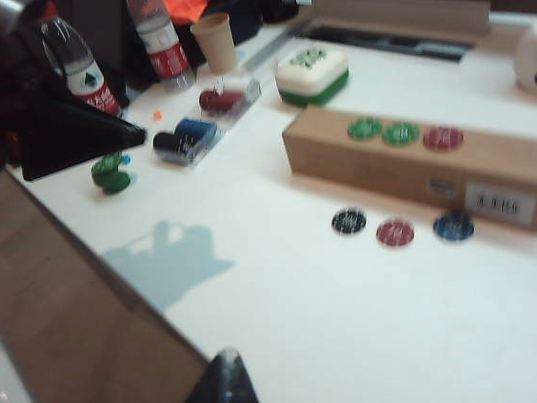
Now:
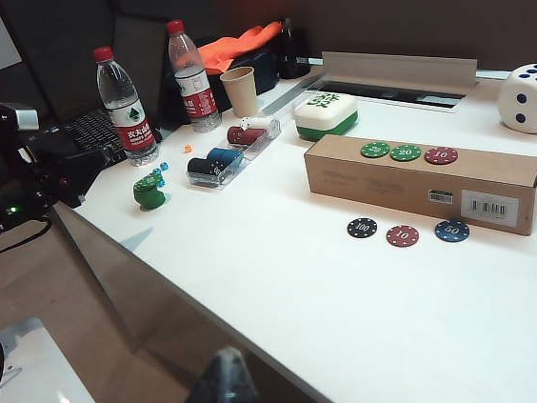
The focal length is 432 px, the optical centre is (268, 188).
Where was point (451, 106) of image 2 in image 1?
[458, 58]
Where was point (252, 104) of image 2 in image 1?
[230, 57]
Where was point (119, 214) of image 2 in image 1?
[78, 199]
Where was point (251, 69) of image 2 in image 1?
[227, 17]
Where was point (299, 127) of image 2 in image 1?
[281, 91]
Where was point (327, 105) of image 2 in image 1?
[312, 65]
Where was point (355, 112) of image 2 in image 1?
[346, 70]
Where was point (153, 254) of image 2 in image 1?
[114, 253]
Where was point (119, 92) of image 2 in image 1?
[70, 56]
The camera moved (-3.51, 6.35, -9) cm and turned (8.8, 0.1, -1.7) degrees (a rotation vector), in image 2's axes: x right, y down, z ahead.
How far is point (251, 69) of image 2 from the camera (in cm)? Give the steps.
In image 1: (227, 17)
Lens distortion: small
With the camera's turn undone = (227, 17) rotated by (-8.8, -0.1, 1.7) degrees = (232, 89)
Shift in y = 89 − 69 = 20 px
Pixels from centre = 89 − 188 = -99 px
Depth = (focal length × move down − pixels from centre × move ahead) ÷ shift = (432 × 6.35 − (-99) × (-9)) ÷ 20 = (2743.2 − 891) ÷ 20 = 1852.2 ÷ 20 = 92.6 cm
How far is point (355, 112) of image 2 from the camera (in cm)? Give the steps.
In image 1: (346, 70)
Lens distortion: small
With the camera's turn undone = (346, 70) rotated by (-8.8, -0.1, 1.7) degrees = (345, 141)
Shift in y = 141 − 112 = 29 px
Pixels from centre = 141 − 188 = -47 px
Depth = (focal length × move down − pixels from centre × move ahead) ÷ shift = (432 × 6.35 − (-47) × (-9)) ÷ 29 = (2743.2 − 423) ÷ 29 = 2320.2 ÷ 29 = 80.0 cm
